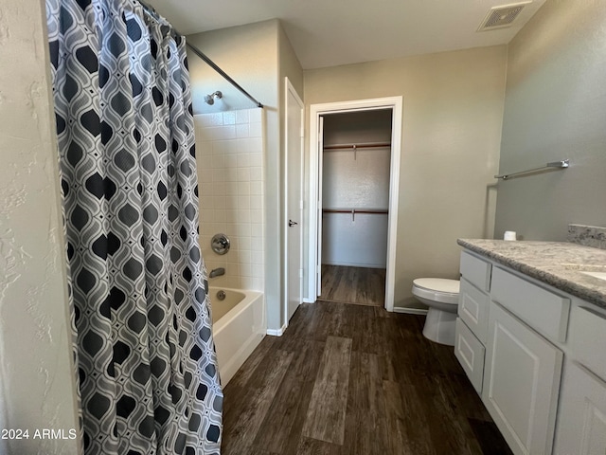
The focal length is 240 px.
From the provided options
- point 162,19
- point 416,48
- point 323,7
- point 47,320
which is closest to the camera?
point 47,320

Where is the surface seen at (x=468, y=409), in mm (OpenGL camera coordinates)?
(856, -944, -1237)

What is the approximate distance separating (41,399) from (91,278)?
1.01 ft

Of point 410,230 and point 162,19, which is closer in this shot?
point 162,19

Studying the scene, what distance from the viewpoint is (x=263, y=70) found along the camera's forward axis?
1749 millimetres

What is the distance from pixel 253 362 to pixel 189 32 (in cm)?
250

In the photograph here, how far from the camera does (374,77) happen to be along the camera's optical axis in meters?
2.20

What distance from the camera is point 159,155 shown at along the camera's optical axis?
2.91 ft

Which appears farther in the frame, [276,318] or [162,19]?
[276,318]

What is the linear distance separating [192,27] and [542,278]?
2.51m

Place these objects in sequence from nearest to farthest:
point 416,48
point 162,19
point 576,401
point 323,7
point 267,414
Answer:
point 576,401 < point 162,19 < point 267,414 < point 323,7 < point 416,48

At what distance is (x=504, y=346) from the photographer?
3.06 ft

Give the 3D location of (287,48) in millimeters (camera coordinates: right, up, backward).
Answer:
(-124, 1420, -1900)

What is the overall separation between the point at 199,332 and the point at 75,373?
0.55 metres

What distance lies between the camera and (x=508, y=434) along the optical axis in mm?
872

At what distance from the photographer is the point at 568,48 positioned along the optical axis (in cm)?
136

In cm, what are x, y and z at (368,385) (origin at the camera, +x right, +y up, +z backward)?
(39, -93, -140)

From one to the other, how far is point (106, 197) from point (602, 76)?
7.24ft

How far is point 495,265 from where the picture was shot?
1018 mm

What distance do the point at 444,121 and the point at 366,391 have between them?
7.23 ft

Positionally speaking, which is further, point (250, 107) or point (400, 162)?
point (400, 162)

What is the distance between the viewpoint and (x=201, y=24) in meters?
1.76

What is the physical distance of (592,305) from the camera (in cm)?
59
